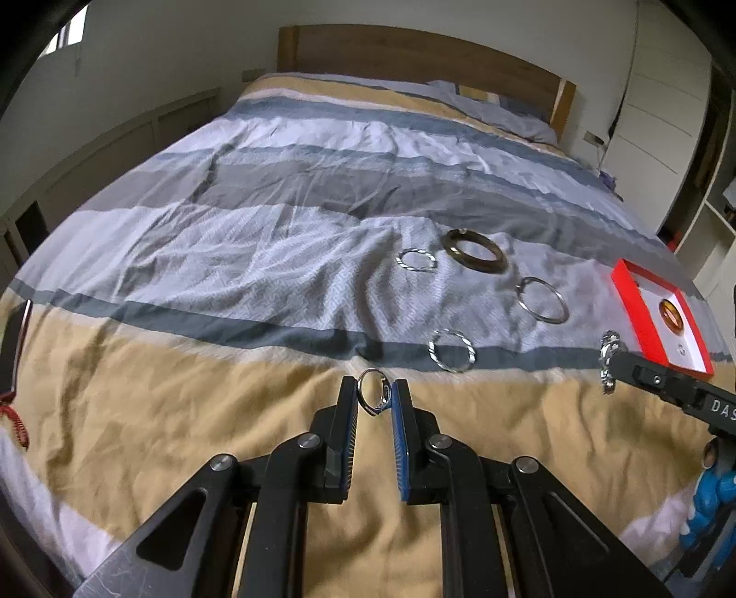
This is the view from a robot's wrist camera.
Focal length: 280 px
> Order the surface at (161, 336) and the surface at (497, 131) by distance to the camera: which is closest?
The surface at (161, 336)
> Order the surface at (324, 174) and the surface at (346, 431) by distance to the camera: which is closest?
The surface at (346, 431)
> Order the surface at (301, 457) and the surface at (164, 174) by distance to the camera: which is closest?
The surface at (301, 457)
> In this picture, how far from the camera is the surface at (305, 401)? (Unit: inches) Roughly is fine. Write numbers in words.
Seven inches
